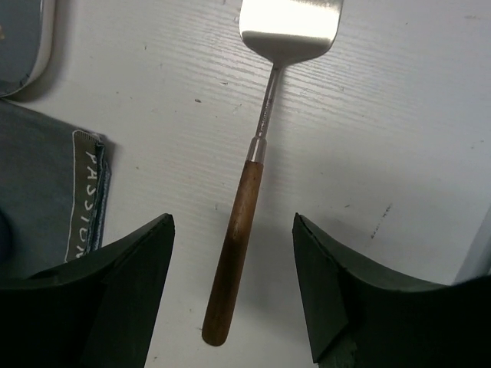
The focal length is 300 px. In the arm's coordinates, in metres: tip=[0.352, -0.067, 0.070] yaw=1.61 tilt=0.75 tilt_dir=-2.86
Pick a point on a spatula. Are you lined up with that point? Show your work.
Spatula: pixel (242, 207)
Where the gripper would land, going straight down: (238, 216)
Error right in the picture ≈ 0.002 m
Error up in the picture ≈ 0.005 m
Picture right, in the arm's axes = (cos(yaw), sin(yaw)) = (cos(1.61), sin(1.61)) = (-0.039, 0.999)
Picture up, in the arm's axes = (-sin(yaw), cos(yaw)) = (-0.999, -0.039)
Move = error right × picture right + error up × picture up = 0.002 × (-0.039, 0.999) + 0.005 × (-0.999, -0.039) = (-0.005, 0.002) m
Target = tip + move = (0.352, -0.067) + (-0.005, 0.002) = (0.347, -0.065) m
Length of the move = √((-0.005)² + 0.002²) = 0.005 m
Lined up (within 0.02 m)? 0.005 < 0.02, so yes
